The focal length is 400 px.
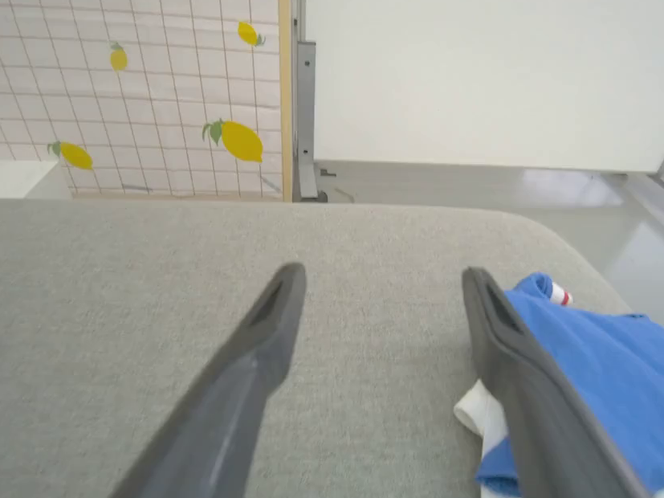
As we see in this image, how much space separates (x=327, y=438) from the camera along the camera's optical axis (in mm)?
211

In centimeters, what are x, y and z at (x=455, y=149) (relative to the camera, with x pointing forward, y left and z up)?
(107.7, -34.8, 27.7)

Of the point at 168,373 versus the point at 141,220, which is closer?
the point at 168,373

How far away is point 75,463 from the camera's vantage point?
0.638ft

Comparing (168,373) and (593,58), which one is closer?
(168,373)

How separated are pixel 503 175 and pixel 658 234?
0.482 meters

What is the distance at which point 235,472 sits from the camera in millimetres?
68

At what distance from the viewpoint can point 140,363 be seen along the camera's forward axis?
23.9 cm

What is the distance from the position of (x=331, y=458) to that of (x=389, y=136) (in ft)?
3.079

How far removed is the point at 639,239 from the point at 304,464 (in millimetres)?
1218

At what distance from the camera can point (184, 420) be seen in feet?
0.218

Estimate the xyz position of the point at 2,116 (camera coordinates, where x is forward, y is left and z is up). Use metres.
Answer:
(0.787, 0.632, 0.255)

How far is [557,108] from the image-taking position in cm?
102.0

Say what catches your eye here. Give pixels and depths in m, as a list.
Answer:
- garment (618,385): 0.189 m

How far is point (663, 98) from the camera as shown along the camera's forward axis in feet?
3.365

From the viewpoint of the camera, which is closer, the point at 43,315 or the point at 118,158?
the point at 43,315

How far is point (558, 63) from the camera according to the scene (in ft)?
3.079

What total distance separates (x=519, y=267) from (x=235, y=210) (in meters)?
0.271
